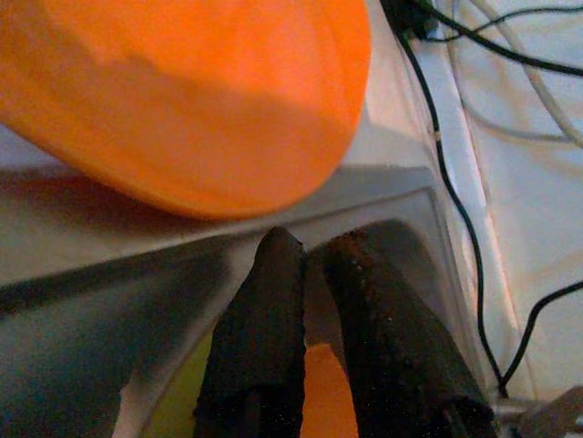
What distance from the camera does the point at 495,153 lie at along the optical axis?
379mm

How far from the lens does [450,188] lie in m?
0.394

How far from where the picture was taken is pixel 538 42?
339 millimetres

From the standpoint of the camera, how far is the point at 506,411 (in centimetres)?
34.8

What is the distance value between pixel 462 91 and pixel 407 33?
85mm

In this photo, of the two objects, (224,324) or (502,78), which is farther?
(502,78)

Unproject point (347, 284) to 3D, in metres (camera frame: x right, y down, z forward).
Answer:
(0.012, 0.015, 0.080)

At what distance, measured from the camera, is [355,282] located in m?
0.077

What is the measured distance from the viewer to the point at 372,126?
24.1 cm

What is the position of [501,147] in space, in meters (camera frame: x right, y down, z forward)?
(0.218, -0.072, 0.375)

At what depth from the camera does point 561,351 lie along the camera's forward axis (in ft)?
1.219

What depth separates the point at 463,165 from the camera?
391mm

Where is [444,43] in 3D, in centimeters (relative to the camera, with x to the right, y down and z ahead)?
(16.0, -18.0, 37.7)

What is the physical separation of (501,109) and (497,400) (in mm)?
295

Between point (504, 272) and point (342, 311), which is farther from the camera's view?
point (504, 272)

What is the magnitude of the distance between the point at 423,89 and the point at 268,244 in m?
0.344

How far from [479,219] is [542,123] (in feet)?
0.359

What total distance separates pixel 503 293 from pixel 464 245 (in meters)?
0.064

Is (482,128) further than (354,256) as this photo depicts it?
Yes

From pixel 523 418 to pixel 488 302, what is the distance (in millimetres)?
109

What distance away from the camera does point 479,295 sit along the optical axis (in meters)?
0.386
